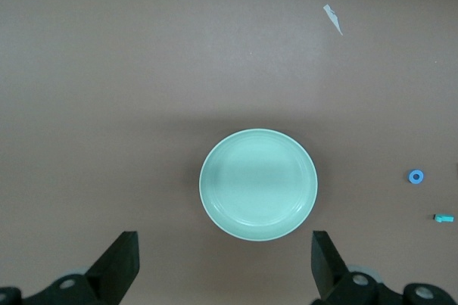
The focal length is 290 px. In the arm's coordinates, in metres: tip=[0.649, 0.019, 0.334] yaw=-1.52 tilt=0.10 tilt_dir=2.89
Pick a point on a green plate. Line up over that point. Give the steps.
Green plate: pixel (260, 182)
Spot straight below the gripper: (244, 125)
Gap right in the image ≈ 0.025 m
Gap up in the image ≈ -0.100 m
Image right, in the arm's axes = (cos(yaw), sin(yaw)) = (cos(-1.52), sin(-1.52)) = (0.051, -0.999)
Image up, in the arm's axes = (-sin(yaw), cos(yaw)) = (0.999, 0.051)
Move = gap right · image right + gap up · image up = 0.025 · (0.051, -0.999) + (-0.100) · (0.999, 0.051) = (-0.099, -0.030) m
New position = tip + move = (0.649, 0.019) + (-0.099, -0.030) = (0.550, -0.011) m
Length of the move = √((-0.099)² + (-0.030)²) = 0.103 m
Lined up before the move (within 0.02 m)? 0.103 ≥ 0.02, so no
